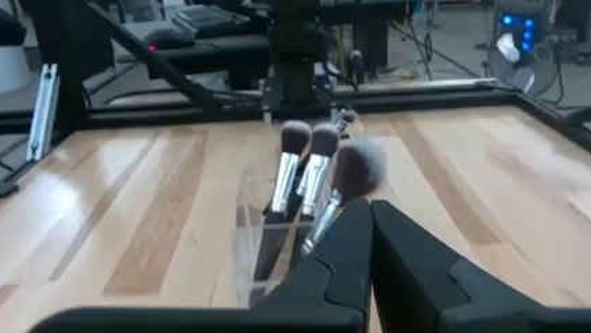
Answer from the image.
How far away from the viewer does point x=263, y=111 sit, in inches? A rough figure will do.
28
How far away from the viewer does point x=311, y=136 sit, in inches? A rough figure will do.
13
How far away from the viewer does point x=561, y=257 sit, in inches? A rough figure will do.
14
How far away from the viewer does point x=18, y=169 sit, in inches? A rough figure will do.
23
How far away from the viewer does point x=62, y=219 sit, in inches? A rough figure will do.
19
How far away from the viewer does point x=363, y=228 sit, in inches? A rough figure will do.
3
